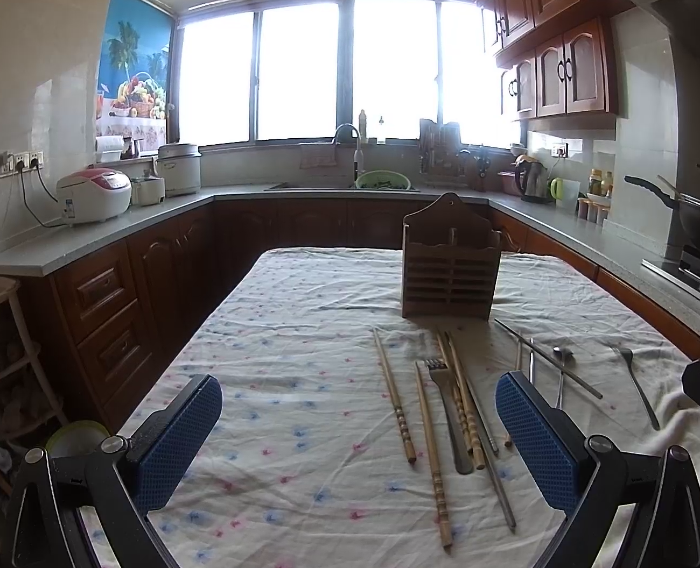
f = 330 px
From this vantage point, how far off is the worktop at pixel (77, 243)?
Roughly 0.762 meters.
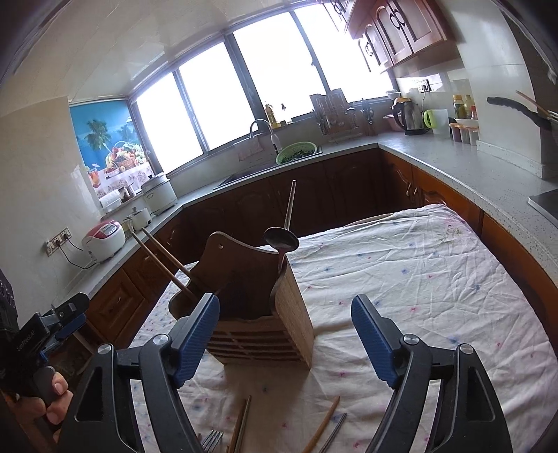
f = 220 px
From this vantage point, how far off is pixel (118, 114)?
Roughly 1.513 meters.
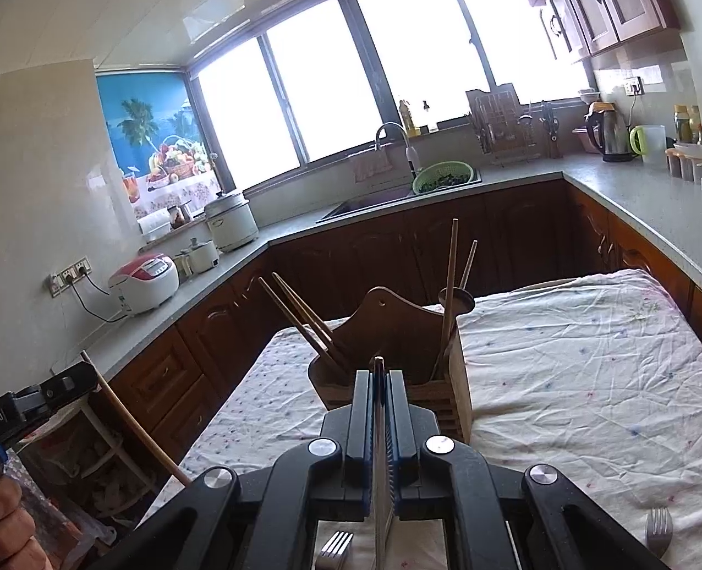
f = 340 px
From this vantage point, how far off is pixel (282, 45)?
Roughly 1.902 meters.
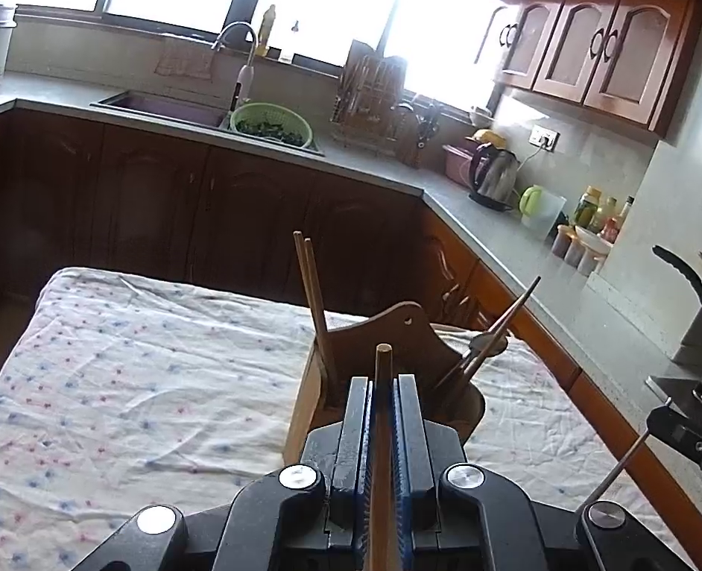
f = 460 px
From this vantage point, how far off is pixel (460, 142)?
Roughly 1.974 meters.
